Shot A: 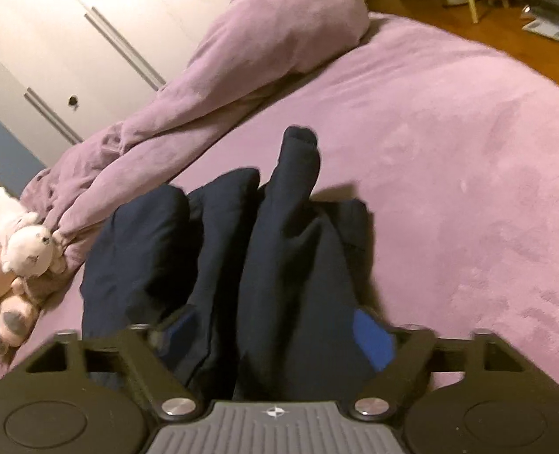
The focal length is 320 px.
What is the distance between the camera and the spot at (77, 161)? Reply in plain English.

It's about 82.0 cm away.

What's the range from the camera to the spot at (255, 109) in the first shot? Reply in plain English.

About 64.8 cm from the camera.

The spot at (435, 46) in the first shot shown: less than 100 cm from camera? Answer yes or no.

yes

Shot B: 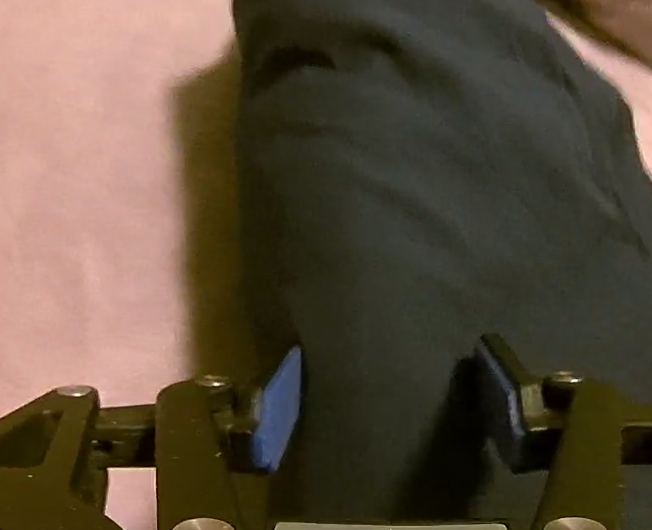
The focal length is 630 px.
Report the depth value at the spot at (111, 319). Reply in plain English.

About 22.8 cm.

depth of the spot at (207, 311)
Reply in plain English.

25.0 cm or so.

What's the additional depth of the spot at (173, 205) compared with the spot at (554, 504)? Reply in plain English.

by 20.3 cm

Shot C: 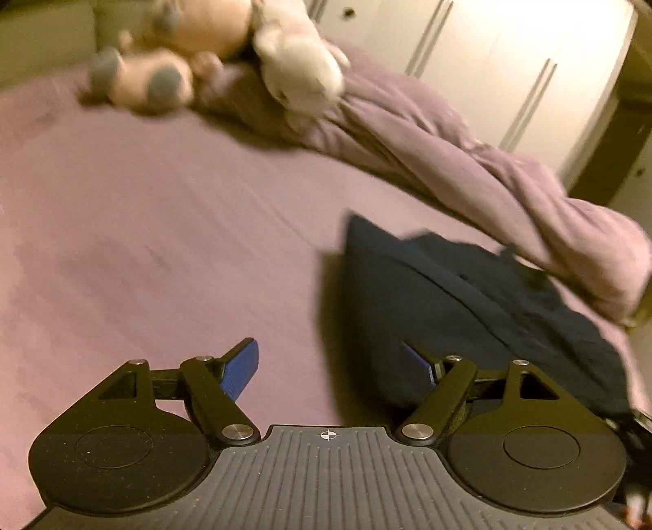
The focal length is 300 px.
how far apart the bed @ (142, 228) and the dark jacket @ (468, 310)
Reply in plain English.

The distance is about 36.8 cm.

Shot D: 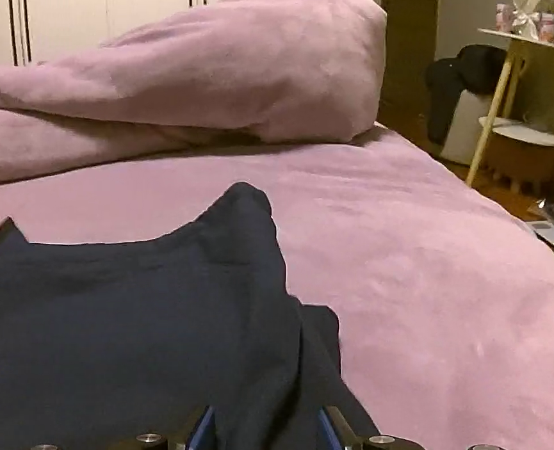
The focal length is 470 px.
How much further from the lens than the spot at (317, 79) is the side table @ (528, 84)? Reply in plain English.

Something like 136.0 cm.

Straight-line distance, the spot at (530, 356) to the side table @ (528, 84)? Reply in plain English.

Estimated: 213.9 cm.

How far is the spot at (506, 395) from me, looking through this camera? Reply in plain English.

The spot at (506, 395) sits about 23.2 cm away.

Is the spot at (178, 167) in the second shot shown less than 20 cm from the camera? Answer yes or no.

no

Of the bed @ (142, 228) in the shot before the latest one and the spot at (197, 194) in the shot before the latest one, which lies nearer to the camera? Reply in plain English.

It's the bed @ (142, 228) in the shot before the latest one.

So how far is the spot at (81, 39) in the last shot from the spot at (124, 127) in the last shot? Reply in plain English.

roughly 155.9 cm

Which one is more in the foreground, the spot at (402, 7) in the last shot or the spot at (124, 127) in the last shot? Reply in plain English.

The spot at (124, 127) in the last shot, by the look of it.

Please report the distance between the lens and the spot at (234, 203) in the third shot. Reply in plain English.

Somewhere near 38.3 cm.

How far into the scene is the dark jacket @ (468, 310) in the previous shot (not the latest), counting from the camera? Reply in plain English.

29.8 cm from the camera.

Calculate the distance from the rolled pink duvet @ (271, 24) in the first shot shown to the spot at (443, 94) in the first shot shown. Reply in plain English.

approx 35.6 cm

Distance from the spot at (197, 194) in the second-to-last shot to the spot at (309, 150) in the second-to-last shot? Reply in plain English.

About 30.8 cm.

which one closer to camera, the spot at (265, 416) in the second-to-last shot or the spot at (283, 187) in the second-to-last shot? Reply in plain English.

The spot at (265, 416) in the second-to-last shot, by the look of it.

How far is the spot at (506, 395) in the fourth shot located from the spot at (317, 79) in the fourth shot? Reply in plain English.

The distance is about 48.1 cm.

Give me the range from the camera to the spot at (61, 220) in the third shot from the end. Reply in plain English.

The spot at (61, 220) in the third shot from the end sits about 24.1 cm away.

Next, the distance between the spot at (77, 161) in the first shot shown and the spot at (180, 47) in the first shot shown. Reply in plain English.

That's roughly 137.9 cm.

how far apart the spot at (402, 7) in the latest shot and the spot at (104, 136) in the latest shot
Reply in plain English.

Approximately 319.1 cm.

